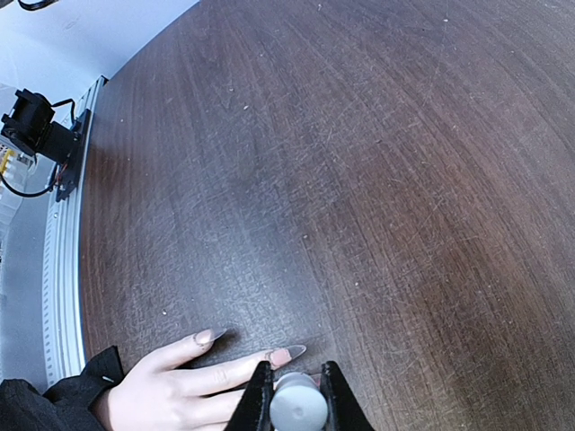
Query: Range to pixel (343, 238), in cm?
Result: 18.7 cm.
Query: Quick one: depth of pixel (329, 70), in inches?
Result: 9.5 in.
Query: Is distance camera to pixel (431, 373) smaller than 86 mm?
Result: No.
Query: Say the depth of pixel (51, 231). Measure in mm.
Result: 396 mm.
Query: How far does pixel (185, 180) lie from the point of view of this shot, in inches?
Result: 10.7 in.
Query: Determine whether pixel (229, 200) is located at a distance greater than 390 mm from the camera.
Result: No.
